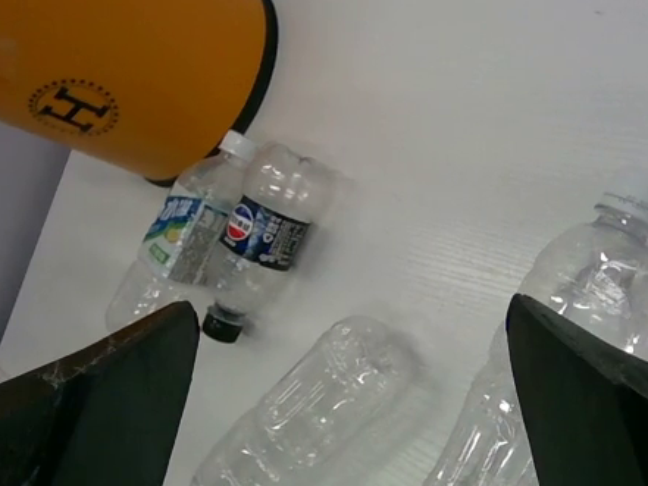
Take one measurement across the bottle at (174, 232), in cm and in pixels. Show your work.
Real span ≈ 5.1 cm
Edges: (155, 222), (210, 250)
Span in pixels = √((210 - 155)² + (250 - 222)²) = 62 px
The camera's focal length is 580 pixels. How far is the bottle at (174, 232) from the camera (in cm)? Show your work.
Depth = focal length · real span / span in pixels = 580 · 5.1 / 62 = 47.7 cm
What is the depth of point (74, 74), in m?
0.429
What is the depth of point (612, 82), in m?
0.339
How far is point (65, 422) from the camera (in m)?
0.086
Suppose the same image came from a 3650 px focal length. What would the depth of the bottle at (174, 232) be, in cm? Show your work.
Depth = focal length · real span / span in pixels = 3650 · 5.1 / 62 = 300.2 cm
